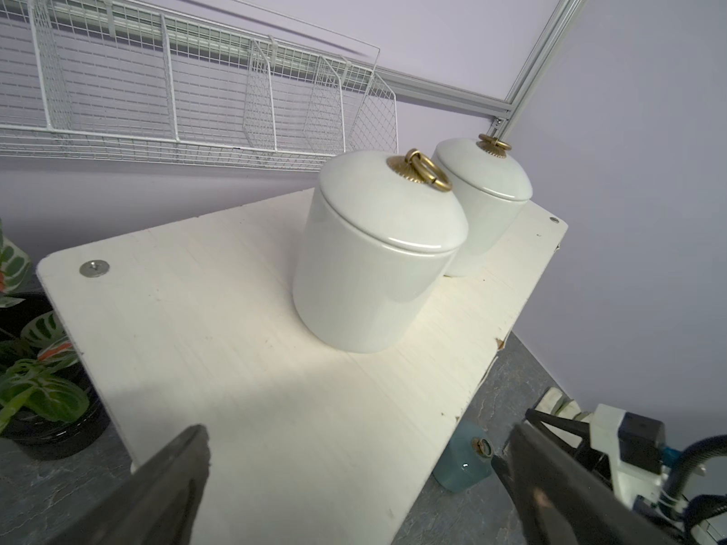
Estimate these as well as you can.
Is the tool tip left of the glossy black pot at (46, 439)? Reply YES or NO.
NO
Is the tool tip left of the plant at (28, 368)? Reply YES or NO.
NO
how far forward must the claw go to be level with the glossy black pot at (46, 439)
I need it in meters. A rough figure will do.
0.15
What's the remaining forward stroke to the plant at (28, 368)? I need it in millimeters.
101
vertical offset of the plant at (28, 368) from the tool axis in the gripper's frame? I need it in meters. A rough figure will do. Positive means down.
0.07
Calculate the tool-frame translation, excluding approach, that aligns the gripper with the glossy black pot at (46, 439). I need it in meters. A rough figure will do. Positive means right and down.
[-0.33, 0.22]
